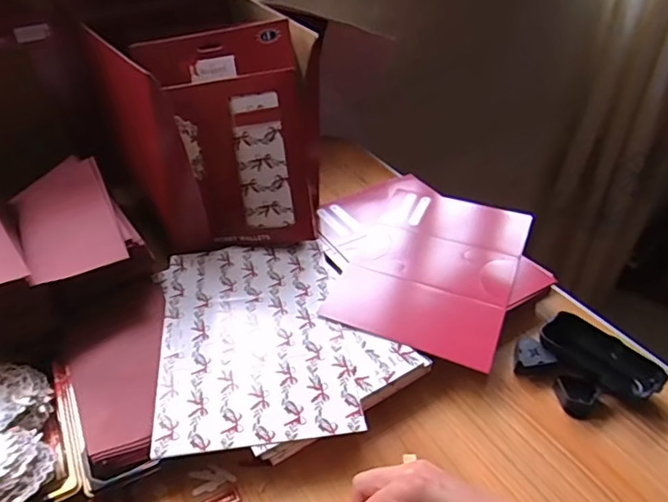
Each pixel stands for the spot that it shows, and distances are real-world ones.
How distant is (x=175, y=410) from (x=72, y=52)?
489 millimetres

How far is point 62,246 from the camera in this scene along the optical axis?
0.550 metres

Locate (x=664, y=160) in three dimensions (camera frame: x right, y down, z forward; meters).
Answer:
(0.864, -0.235, 1.443)

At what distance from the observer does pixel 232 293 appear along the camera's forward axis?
0.578 meters

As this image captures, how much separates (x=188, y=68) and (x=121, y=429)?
392 mm

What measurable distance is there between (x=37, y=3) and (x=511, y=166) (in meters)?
1.205

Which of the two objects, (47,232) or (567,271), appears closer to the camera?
(47,232)

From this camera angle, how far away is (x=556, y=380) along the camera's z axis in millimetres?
511

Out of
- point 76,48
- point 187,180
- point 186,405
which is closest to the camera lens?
point 186,405

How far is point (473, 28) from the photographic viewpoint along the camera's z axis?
52.00 inches

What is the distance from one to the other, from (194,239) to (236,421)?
24.2 centimetres

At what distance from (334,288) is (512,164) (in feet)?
3.484

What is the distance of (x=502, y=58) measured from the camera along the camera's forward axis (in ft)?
4.400

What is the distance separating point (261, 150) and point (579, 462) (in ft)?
1.411

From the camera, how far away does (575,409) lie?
49.4cm

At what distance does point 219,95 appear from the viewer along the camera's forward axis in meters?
0.591

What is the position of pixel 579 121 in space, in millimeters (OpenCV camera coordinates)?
(606, -318, 1361)

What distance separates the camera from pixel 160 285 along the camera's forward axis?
1.931 feet

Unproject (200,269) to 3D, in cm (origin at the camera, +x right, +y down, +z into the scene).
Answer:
(-15.0, 2.1, 60.9)

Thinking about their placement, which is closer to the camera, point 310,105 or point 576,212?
point 310,105

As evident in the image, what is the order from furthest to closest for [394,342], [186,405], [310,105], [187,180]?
[310,105] → [187,180] → [394,342] → [186,405]

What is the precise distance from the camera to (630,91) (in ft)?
4.202

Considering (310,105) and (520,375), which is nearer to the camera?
(520,375)
